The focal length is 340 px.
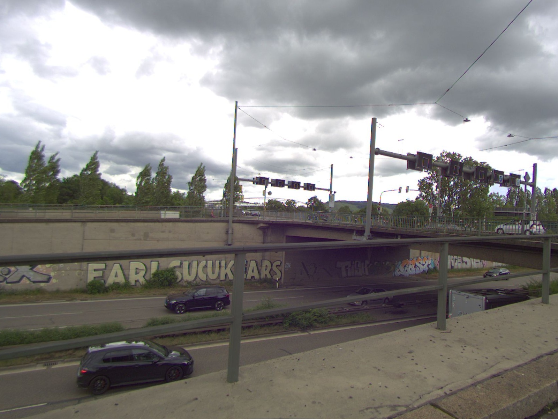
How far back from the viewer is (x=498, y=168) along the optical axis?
3346cm

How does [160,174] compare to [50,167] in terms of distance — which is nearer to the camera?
[50,167]

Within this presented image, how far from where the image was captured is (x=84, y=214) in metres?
35.1

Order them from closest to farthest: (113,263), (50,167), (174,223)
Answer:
(113,263) < (174,223) < (50,167)

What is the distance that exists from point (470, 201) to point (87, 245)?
258ft

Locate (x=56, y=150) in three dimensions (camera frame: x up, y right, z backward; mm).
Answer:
(7016, -27686, -43390)

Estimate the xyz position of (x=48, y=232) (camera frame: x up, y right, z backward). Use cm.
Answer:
(-182, -1866, -2825)

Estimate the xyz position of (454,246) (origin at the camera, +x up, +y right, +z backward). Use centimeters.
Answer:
(-221, 1089, -2101)

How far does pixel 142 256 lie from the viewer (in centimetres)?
3165

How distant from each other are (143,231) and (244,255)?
1043 cm

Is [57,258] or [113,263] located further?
[113,263]

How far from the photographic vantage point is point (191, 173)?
46.7m

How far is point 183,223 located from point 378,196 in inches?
1518

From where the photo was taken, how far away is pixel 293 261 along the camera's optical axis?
39.1m

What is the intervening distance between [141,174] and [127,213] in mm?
6792

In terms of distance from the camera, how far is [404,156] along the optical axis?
2712 centimetres

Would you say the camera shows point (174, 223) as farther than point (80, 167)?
No

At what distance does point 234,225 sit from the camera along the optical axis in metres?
36.1

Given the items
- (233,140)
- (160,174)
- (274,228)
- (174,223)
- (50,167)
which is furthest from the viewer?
(160,174)

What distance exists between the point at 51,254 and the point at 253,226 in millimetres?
18169

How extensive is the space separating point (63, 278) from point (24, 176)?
14.5 metres

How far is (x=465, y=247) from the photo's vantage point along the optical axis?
2043 centimetres

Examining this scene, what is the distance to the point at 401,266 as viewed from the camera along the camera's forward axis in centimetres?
4895
